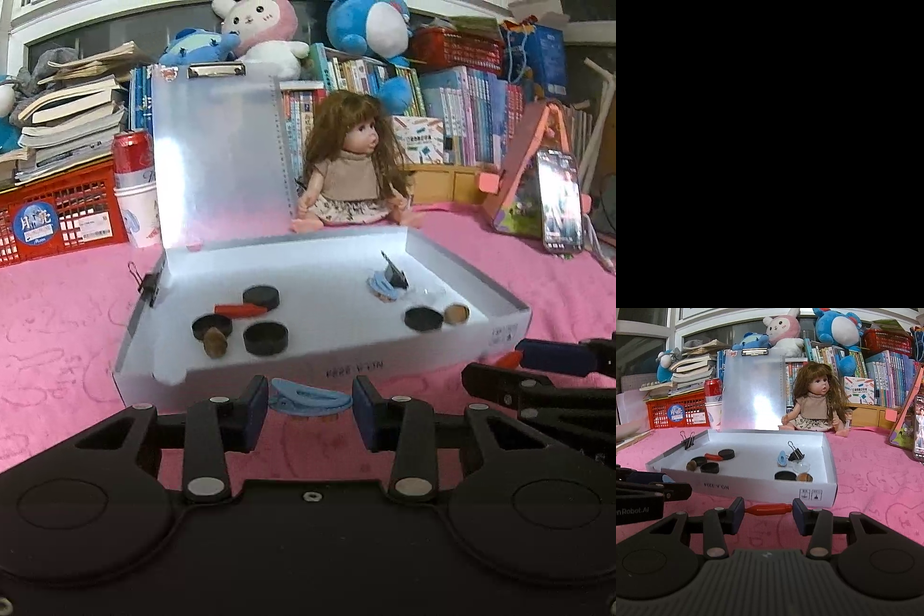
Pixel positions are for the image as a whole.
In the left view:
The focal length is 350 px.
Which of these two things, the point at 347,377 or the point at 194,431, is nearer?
the point at 194,431

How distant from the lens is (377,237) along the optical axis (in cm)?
42.3

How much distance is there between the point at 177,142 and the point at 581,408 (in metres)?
0.579

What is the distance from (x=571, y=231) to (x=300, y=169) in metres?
0.463

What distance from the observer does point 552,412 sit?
0.342 feet

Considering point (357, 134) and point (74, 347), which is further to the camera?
point (357, 134)

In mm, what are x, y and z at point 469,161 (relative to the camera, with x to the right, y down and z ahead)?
(353, -317, 669)

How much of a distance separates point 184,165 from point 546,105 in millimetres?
592

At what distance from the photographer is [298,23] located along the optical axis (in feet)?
1.811

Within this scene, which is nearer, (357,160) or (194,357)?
(194,357)

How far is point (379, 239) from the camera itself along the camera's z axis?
0.425m

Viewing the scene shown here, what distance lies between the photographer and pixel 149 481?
58 mm

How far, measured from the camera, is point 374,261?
40.6 centimetres

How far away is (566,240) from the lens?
1.417 ft

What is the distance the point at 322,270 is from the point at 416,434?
0.310 metres

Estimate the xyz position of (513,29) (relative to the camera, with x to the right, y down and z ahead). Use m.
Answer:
(0.520, -0.703, 0.569)

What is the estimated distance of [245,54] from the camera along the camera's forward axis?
566mm

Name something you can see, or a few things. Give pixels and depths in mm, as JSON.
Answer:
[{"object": "white box", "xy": [456, 342], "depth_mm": 227}, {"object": "blue clip", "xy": [310, 403], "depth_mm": 148}, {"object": "pink counter", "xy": [30, 356], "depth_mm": 249}]
